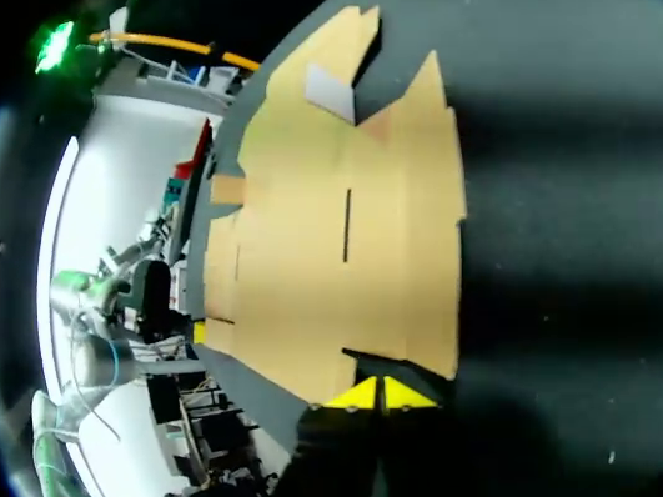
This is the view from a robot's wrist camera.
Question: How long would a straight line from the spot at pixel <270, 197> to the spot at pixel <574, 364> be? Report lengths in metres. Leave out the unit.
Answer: 0.252

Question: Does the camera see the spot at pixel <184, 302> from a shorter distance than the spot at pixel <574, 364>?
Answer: No

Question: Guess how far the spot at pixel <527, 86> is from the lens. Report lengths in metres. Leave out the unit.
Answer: 0.074

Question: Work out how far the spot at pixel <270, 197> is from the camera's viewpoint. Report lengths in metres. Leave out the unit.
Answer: 0.244

